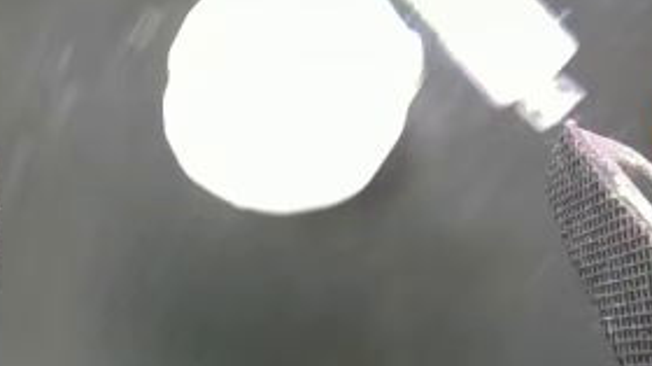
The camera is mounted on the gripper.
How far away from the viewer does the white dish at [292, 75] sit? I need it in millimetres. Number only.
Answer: 339
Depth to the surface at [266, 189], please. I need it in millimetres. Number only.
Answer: 325
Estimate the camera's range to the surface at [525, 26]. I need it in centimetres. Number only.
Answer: 40.8
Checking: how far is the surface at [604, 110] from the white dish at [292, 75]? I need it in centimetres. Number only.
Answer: 16.1
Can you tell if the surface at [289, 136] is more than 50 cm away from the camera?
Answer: No.
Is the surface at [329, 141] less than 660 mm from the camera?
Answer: Yes.
